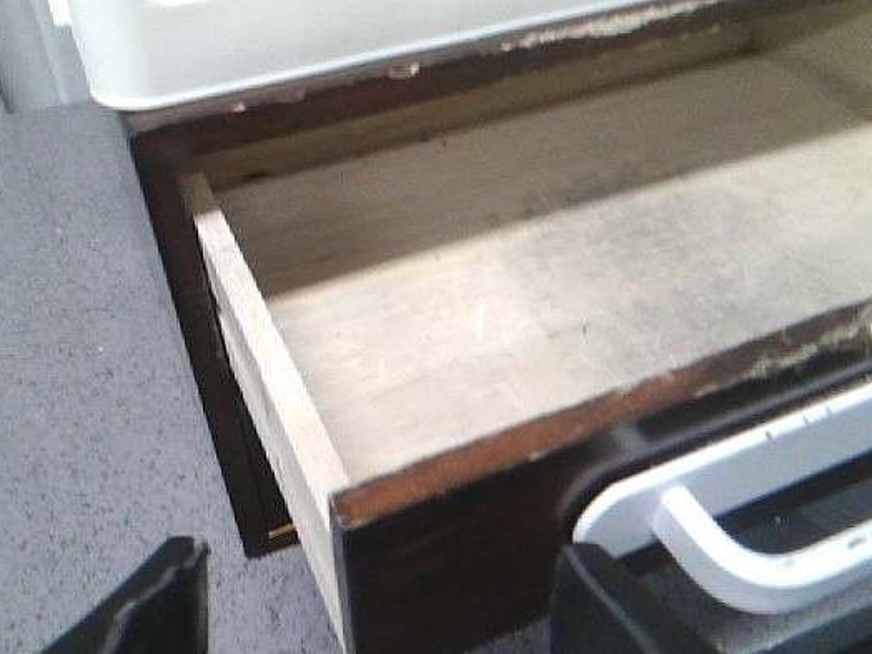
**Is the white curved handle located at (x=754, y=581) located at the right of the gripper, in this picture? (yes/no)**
Yes.

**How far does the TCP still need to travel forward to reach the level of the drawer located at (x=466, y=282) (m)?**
0.201 m.

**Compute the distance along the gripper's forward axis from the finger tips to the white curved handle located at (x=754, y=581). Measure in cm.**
5.1 cm.

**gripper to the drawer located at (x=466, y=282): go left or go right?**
Right.

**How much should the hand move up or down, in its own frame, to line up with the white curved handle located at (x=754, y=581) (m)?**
0.034 m down.

